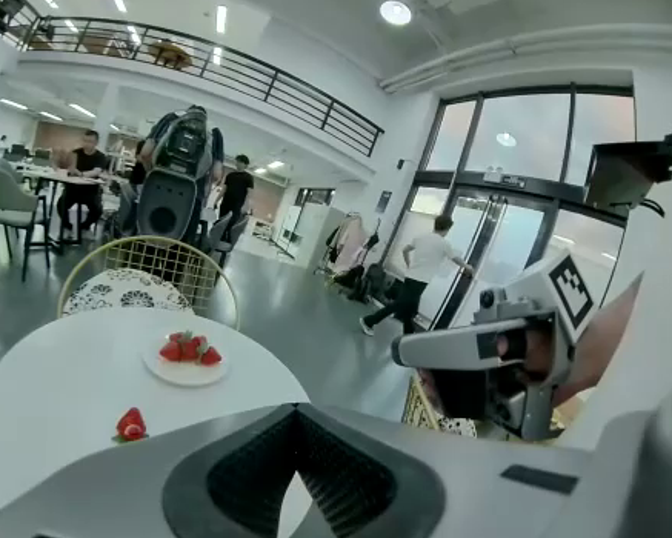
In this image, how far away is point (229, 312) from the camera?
1.987 m

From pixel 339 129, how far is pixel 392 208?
197.6 centimetres

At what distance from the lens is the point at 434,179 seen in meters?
4.161

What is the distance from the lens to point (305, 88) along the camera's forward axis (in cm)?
399.9

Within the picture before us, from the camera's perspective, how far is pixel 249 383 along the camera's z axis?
347 mm

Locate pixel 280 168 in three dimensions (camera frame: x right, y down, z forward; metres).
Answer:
(-1.239, -2.412, 5.210)

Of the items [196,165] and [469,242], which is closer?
[196,165]

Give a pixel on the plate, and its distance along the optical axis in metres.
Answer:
[188, 375], 0.285 metres

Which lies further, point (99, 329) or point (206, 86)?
point (206, 86)

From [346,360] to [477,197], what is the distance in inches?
127.28

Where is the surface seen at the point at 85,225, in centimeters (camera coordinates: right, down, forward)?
(-287.0, -61.2, 176.1)

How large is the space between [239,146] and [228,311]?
398.6 centimetres

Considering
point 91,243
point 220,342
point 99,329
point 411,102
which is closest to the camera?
point 99,329

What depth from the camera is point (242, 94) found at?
11.122 ft

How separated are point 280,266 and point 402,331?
252.2 cm

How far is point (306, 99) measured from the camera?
4102mm

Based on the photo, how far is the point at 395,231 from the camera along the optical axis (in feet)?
15.170

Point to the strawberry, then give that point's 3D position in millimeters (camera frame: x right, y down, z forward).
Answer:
(131, 428), at (-214, 172, 155)

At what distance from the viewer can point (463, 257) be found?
345.6cm
